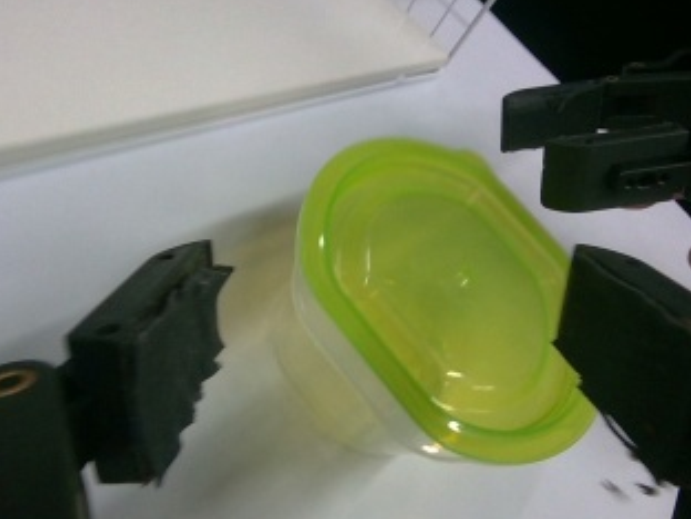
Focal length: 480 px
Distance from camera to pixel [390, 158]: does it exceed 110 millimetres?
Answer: yes
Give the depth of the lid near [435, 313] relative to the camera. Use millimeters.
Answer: 129
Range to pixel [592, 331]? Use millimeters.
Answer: 91
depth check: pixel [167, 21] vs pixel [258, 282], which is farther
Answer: pixel [167, 21]
